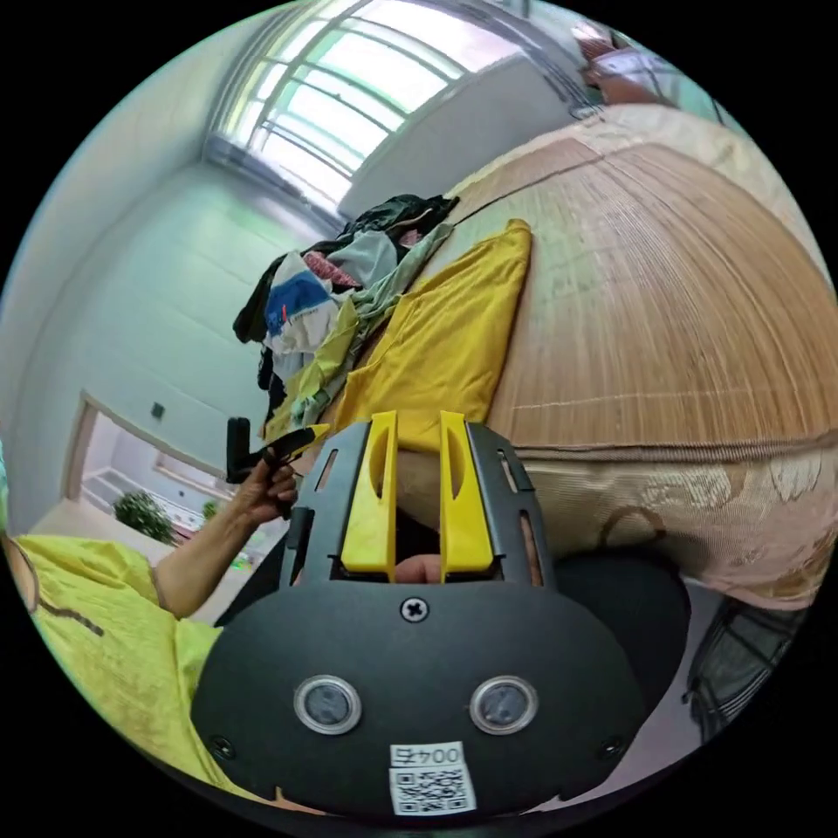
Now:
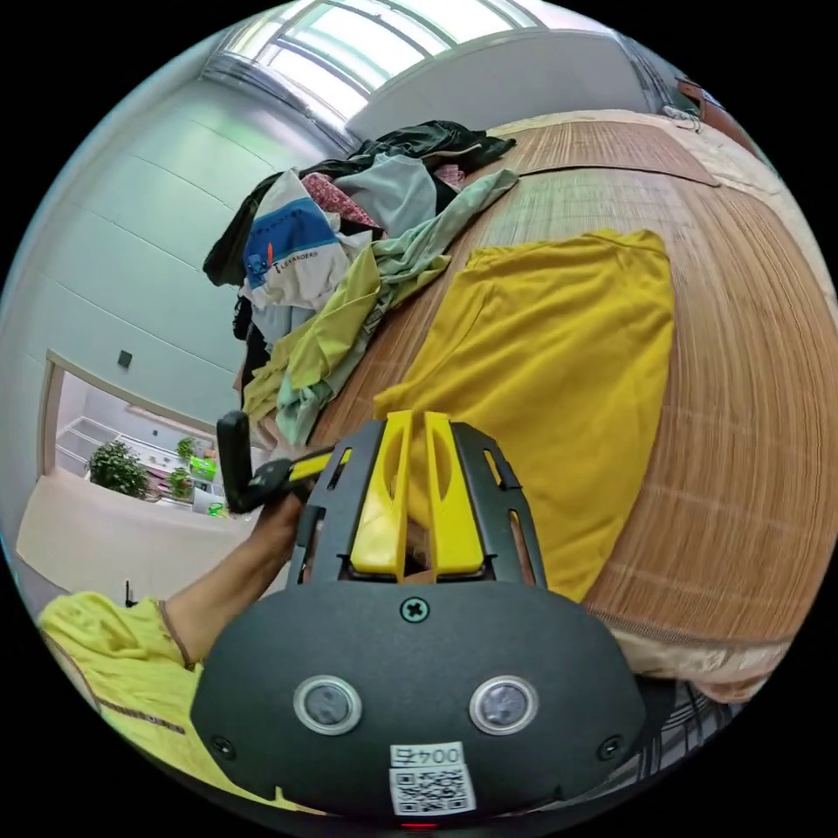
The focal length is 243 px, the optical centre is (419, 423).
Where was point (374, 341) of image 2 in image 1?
[358, 361]
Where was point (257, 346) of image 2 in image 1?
[277, 391]
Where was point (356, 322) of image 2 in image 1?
[343, 347]
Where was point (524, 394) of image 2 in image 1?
[428, 341]
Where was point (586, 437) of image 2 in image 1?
[460, 343]
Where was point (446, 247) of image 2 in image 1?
[404, 290]
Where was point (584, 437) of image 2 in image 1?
[459, 344]
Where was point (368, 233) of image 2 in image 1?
[352, 290]
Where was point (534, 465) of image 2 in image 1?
[432, 372]
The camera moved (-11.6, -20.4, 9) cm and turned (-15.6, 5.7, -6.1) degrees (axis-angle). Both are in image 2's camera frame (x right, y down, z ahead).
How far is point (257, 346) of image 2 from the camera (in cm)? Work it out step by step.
Match in image 1: (277, 391)
Lens distortion: too large to triangulate
Depth by eye ~ 84.1 cm
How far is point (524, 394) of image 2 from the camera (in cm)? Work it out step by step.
Match in image 1: (428, 341)
Lens distortion: small
Without the rotation = (428, 341) rotated by (15.6, -5.7, 6.1) degrees = (417, 258)
Shift in y = 258 - 394 = -136 px
Pixels from centre = 258 - 423 = -165 px
Depth = (focal length * move down - pixels from centre * move ahead) / shift = (243 * (-20.4) - (-165) * 9) / (-136) = (-4957.2 - (-1485)) / (-136) = -3472.2 / (-136) = 25.5 cm
